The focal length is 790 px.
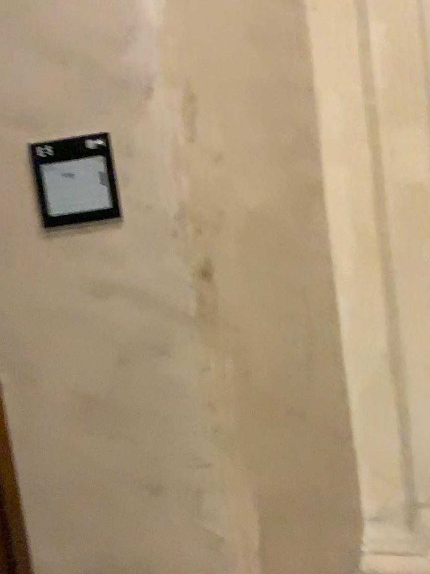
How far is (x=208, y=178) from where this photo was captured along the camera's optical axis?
2.06m

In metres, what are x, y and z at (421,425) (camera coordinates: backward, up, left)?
(-2.94, -0.52, -0.78)

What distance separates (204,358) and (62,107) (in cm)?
69

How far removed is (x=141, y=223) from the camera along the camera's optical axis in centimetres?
194

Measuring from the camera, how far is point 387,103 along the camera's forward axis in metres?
2.91

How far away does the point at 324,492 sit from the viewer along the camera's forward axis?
104 inches

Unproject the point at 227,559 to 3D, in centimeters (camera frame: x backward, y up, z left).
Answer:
(-198, -70, -3)

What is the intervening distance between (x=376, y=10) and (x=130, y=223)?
144 cm

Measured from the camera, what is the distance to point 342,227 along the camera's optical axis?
284cm

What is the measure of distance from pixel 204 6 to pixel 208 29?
0.06 metres

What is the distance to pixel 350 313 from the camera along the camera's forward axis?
111 inches

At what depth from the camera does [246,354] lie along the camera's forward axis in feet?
7.08

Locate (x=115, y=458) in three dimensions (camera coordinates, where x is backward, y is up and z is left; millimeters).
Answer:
(-2021, -440, 256)

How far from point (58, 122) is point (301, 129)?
1.02m

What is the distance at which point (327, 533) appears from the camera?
8.64 feet

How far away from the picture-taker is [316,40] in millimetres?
2773

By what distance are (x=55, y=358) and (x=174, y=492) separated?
1.50 ft
